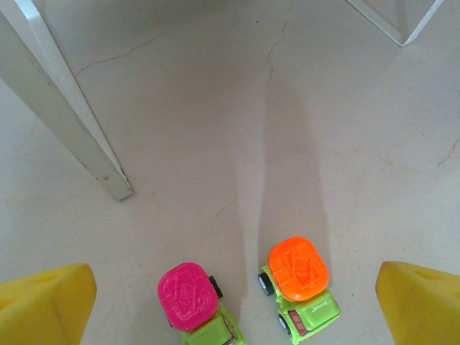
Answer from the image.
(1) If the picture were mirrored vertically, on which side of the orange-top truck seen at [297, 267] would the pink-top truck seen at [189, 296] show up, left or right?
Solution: Left.
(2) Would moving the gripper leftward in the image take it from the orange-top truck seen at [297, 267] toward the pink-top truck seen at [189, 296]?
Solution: Yes.
